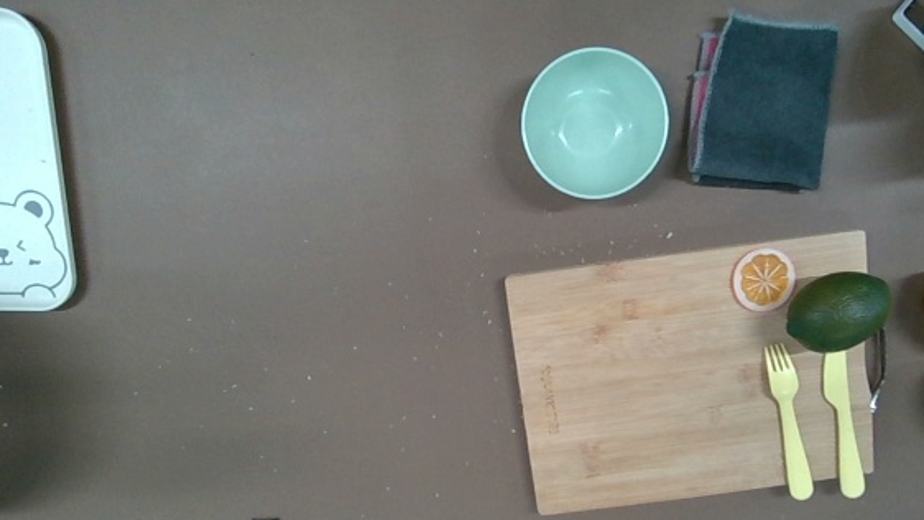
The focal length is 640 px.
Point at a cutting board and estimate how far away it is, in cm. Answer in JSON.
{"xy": [648, 403], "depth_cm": 59.7}
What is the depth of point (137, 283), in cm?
59.9
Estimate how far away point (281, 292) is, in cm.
59.9
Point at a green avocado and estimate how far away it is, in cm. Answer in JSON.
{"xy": [837, 311], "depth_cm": 52.2}
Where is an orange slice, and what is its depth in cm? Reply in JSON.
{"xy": [765, 275], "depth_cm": 57.2}
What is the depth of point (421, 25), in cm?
55.4
